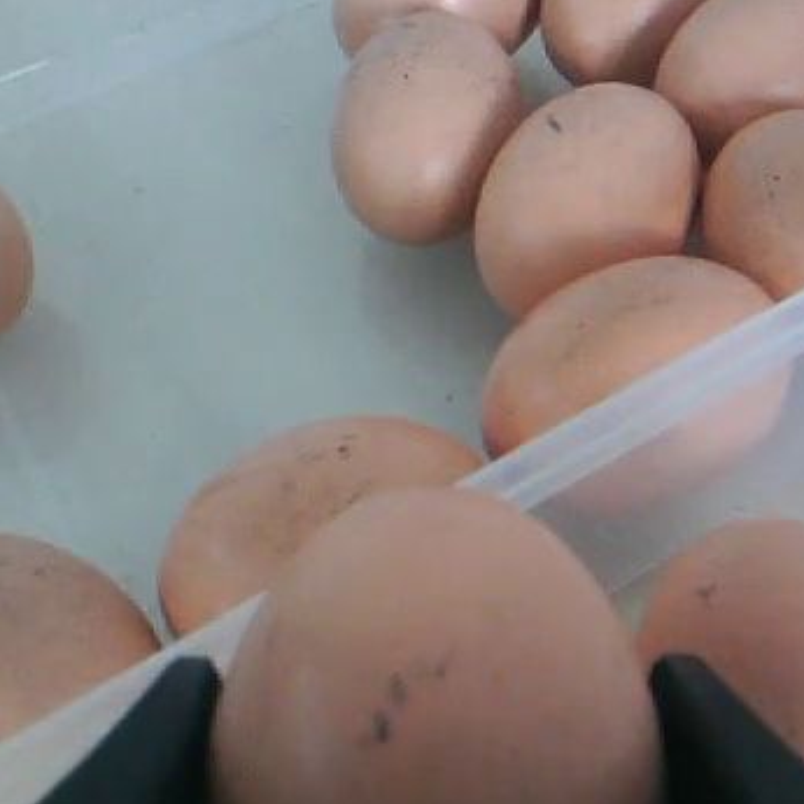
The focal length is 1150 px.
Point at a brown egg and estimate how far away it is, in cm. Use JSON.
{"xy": [436, 772], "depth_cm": 8.5}
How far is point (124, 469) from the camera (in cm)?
24.5
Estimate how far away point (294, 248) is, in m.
0.284
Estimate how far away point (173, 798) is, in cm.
9.6
